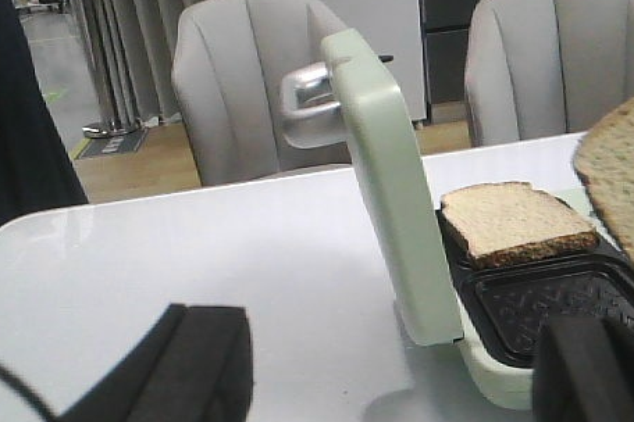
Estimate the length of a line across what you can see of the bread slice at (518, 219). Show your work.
Physical span ≈ 10.9 cm
Edge pixels: (452, 233), (572, 209)
Span in pixels = sqrt((572 - 452)^2 + (233 - 209)^2) = 122 px
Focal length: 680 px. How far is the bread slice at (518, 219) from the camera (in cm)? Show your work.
Distance = focal length * physical span / span in pixels = 680 * 10.9 / 122 = 60.8 cm
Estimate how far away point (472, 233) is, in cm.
57.4
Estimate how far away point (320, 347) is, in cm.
56.4
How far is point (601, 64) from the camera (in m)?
1.443
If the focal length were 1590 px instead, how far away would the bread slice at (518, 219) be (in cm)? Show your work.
Distance = focal length * physical span / span in pixels = 1590 * 10.9 / 122 = 142.1 cm
